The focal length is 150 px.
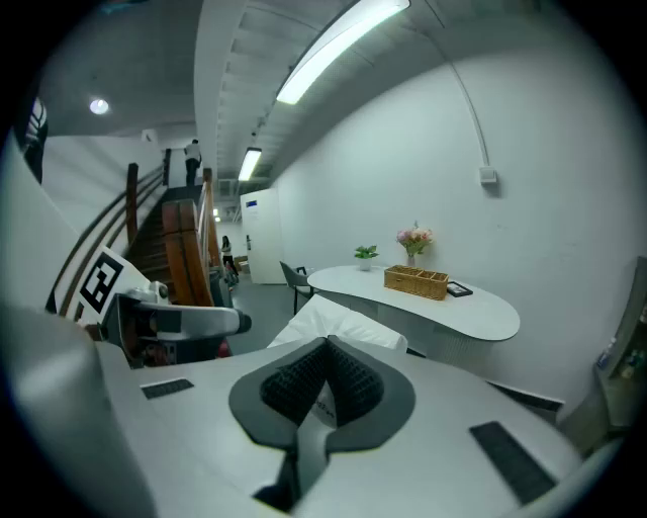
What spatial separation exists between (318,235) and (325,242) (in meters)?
0.148

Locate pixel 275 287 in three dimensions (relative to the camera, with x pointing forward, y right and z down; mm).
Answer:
(3017, -1042, 558)

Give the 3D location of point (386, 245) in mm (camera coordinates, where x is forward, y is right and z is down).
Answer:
(1171, 481, -122)

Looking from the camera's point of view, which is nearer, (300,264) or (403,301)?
(403,301)

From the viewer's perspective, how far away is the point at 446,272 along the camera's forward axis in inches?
32.70

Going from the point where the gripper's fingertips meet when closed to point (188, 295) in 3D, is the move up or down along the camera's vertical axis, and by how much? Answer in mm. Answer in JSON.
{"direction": "down", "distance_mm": 123}

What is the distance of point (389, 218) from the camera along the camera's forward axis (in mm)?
1104

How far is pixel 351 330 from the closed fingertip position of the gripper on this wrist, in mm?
42

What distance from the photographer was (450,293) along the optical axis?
621mm

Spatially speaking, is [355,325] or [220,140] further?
[220,140]

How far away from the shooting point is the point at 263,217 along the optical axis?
299.9 cm

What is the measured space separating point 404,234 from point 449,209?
32.8cm

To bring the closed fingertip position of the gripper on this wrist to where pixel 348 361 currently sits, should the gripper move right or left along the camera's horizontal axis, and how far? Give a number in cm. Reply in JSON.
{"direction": "right", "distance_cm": 2.0}

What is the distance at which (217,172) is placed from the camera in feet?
8.589

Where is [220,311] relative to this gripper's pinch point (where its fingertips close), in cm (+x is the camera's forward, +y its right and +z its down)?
(1.5, -9.0, -0.6)

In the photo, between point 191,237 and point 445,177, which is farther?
point 445,177

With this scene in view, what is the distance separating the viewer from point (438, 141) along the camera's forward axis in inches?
27.00

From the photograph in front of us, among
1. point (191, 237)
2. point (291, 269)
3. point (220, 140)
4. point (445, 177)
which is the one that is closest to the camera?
point (191, 237)

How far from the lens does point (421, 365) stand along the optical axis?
0.204 feet

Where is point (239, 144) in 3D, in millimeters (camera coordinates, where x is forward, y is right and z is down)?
(1943, -1427, -1905)

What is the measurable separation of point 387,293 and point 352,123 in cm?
154.2

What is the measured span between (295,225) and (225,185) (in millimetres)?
2429

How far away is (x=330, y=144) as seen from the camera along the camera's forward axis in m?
1.459

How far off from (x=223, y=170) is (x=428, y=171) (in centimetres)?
361.4

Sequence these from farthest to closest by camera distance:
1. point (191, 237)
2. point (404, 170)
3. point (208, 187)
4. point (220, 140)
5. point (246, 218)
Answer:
1. point (246, 218)
2. point (208, 187)
3. point (220, 140)
4. point (404, 170)
5. point (191, 237)

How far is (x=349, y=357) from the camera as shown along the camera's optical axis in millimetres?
77

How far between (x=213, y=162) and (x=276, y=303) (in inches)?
101.69
